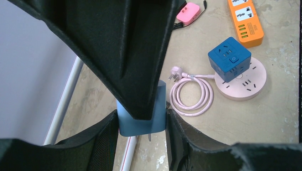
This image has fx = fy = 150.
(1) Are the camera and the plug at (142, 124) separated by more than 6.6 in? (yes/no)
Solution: no
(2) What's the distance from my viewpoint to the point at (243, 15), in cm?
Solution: I'd estimate 36.9 cm.
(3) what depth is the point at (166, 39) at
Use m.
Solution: Roughly 0.081 m.
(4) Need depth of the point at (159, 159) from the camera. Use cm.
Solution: About 38.3 cm.
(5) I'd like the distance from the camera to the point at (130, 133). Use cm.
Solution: The camera is 12.7 cm from the point at (130, 133).
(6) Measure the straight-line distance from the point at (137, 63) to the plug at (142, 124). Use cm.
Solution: Roughly 5.7 cm.
